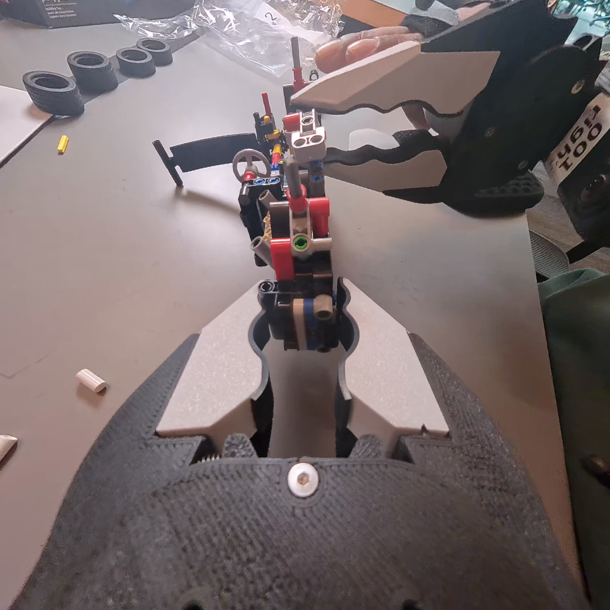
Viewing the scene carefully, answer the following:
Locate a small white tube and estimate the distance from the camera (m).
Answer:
[91, 379], 0.162 m

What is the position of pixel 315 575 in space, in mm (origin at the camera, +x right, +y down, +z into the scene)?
(2, 41, 39)

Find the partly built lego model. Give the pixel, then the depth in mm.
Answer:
(298,231), 100 mm

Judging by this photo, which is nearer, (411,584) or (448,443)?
(411,584)

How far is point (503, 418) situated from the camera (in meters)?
0.210

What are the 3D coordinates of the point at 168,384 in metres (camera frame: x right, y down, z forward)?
(-0.039, 0.023, 0.074)

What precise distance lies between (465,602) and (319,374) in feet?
0.533

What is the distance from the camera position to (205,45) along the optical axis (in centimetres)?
41.7

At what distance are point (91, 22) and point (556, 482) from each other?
769 millimetres

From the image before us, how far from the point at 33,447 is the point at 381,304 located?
261 millimetres

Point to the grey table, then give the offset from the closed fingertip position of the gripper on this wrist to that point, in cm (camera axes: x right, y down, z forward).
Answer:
[116, 247], offset (-16.1, -3.4, 6.5)

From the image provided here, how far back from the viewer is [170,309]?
0.201 m

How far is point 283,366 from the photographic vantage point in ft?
0.646

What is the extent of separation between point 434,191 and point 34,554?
311 millimetres

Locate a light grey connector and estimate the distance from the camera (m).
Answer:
(307, 140), 0.119 m

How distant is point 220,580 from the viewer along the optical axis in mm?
39

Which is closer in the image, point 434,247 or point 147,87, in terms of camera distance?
point 434,247

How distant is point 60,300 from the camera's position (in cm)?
18.9

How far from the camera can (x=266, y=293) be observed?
4.54 inches

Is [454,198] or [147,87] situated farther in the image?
[147,87]

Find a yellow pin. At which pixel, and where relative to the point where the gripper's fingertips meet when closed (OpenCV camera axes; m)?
[61,143], offset (-0.241, -0.146, 0.101)

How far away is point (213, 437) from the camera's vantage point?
0.062 metres
